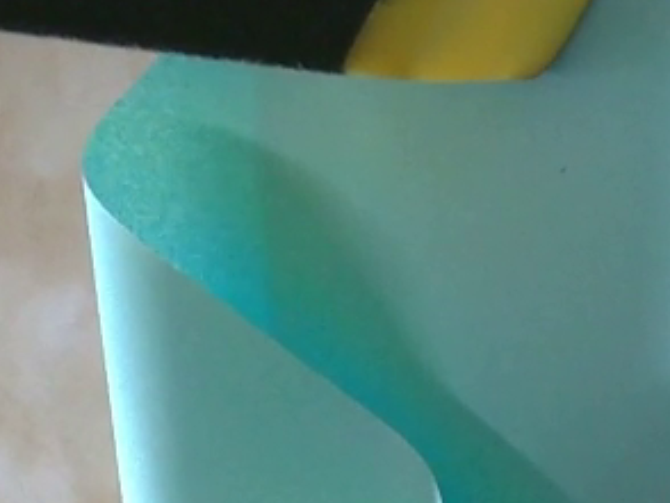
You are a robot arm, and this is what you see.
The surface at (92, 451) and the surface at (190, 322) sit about 1.1 in from each other.
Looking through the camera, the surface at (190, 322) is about 4.6 in away.
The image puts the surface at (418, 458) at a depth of 4.0 in.
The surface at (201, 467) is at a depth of 4.4 in.
